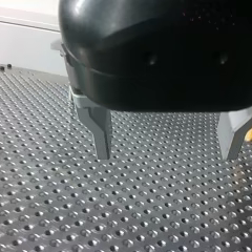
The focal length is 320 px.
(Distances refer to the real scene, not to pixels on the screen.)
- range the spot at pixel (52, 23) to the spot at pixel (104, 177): 988 mm
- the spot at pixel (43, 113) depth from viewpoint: 539 mm
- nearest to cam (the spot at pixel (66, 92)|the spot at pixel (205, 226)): the spot at pixel (205, 226)
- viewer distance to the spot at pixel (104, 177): 381 mm
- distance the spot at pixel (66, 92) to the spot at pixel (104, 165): 284 mm
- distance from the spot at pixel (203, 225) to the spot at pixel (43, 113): 329 mm
